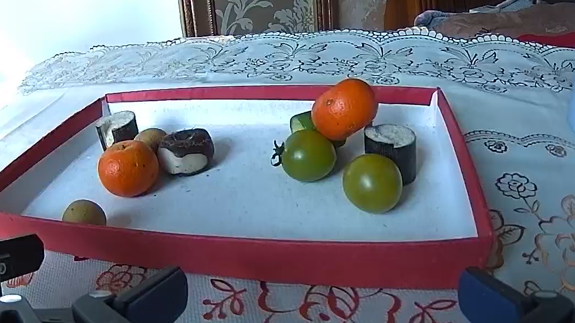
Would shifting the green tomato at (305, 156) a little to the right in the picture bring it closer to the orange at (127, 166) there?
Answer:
no
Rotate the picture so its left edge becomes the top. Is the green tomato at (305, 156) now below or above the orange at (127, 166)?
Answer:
below
